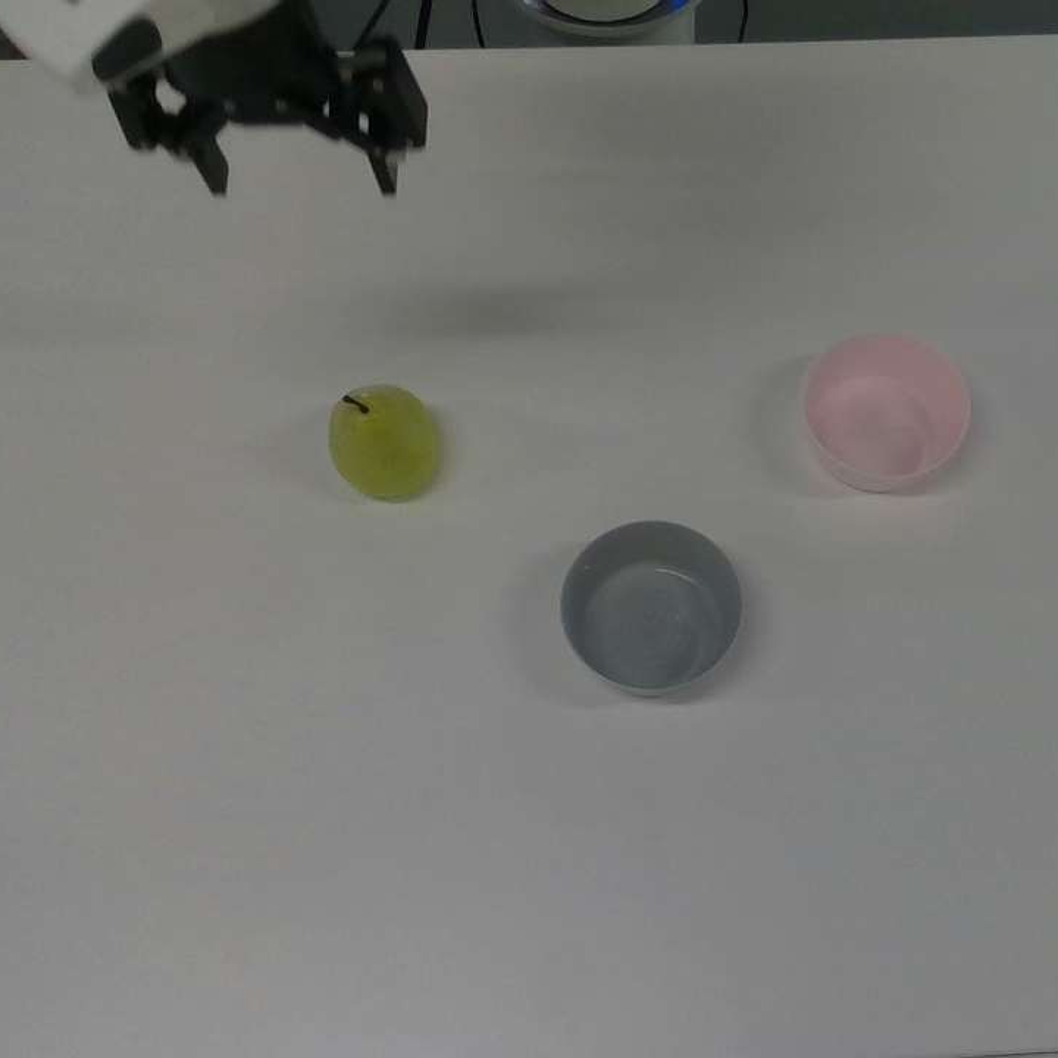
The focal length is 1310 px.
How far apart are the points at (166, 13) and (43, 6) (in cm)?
4.6
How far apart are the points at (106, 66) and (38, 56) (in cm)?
2.5
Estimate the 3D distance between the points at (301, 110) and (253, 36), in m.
0.07
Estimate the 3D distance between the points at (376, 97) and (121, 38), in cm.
13.8
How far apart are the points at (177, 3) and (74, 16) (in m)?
0.04
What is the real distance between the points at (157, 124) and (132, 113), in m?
0.03
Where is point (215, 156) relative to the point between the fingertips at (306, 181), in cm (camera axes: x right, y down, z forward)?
-4.4, -0.9, -1.8
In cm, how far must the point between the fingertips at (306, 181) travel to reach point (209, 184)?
5.1
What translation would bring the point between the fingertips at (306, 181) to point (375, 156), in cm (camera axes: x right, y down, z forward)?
4.8, -0.4, -3.6
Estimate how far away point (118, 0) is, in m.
0.52
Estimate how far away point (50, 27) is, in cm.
52.5
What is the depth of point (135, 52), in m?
0.54
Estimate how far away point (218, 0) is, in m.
0.55
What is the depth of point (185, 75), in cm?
59.9
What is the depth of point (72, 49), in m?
0.52
